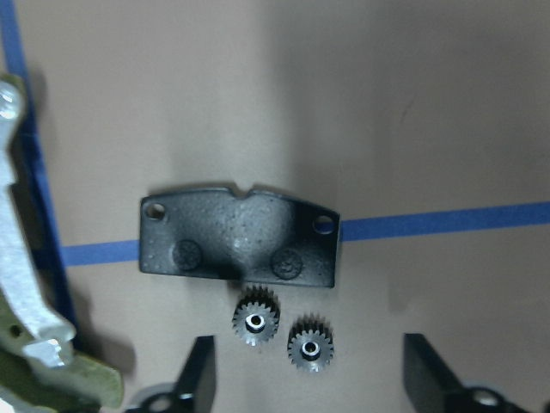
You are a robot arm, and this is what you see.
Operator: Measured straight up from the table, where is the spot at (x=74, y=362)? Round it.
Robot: It's 2 centimeters up.
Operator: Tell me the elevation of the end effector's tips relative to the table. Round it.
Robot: The tips are 4 centimeters up.
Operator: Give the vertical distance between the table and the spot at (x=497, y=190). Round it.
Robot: Its height is 0 centimeters.
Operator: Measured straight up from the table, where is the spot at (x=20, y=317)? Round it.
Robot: Its height is 3 centimeters.
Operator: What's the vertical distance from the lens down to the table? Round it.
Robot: It's 19 centimeters up.
